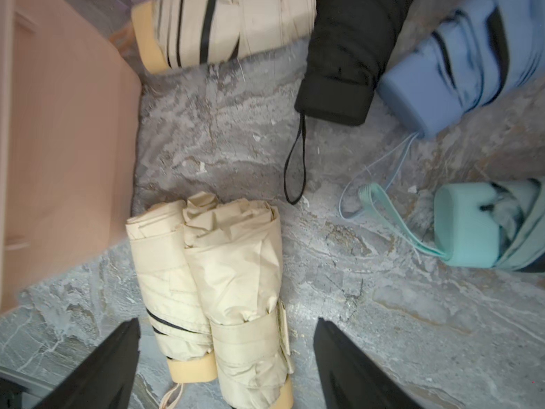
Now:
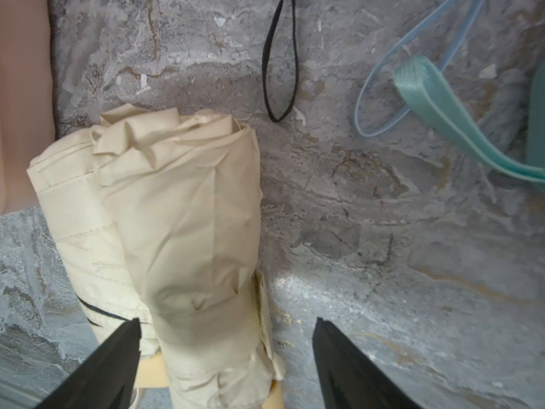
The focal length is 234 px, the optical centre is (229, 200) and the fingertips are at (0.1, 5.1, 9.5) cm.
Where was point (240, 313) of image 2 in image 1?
[270, 326]
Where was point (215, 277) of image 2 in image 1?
[258, 302]
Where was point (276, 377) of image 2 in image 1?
[289, 371]
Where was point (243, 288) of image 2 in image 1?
[272, 310]
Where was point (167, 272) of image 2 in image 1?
[231, 299]
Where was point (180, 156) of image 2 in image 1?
[244, 234]
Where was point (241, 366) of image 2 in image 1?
[269, 360]
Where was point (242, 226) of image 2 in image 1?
[274, 273]
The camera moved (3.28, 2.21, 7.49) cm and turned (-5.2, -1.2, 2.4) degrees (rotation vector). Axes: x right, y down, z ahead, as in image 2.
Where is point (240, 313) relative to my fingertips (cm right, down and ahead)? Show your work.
Same point in image 1: (270, 326)
Lens distortion: small
Without the rotation = (270, 326) rotated by (5.2, 1.2, -2.4) degrees = (278, 298)
Disparity in x = 278 - 240 = 38 px
Pixels from centre = 278 - 229 = 49 px
Depth = (focal length × move right - pixels from centre × move ahead) / disparity = (234 × 3.28 - 49 × 7.49) / 38 = (767.52 - 367.01) / 38 = 400.51 / 38 = 10.5 cm
Right of the camera ≈ 0.5 cm
Down from the camera ≈ 4.8 cm
From the fingertips = (right, down, depth) - fingertips = (0.5, 4.8, 10.5) - (0.1, 5.1, 9.5) = (0.4, -0.3, 1.0) cm
If I closed now, would that point be between the fingertips? maybe
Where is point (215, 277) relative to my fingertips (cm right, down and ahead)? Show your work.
Same point in image 1: (258, 302)
Lens distortion: small
Without the rotation = (258, 302) rotated by (5.2, 1.2, -2.4) degrees = (266, 277)
Disparity in x = 266 - 215 = 51 px
Pixels from centre = 266 - 229 = 37 px
Depth = (focal length × move right - pixels from centre × move ahead) / disparity = (234 × 3.28 - 37 × 7.49) / 51 = (767.52 - 277.13) / 51 = 490.39 / 51 = 9.6 cm
Right of the camera ≈ -0.5 cm
Down from the camera ≈ 3.0 cm
From the fingertips = (right, down, depth) - fingertips = (-0.5, 3.0, 9.6) - (0.1, 5.1, 9.5) = (-0.6, -2.1, 0.1) cm
If I closed now, would that point be between the fingertips? no
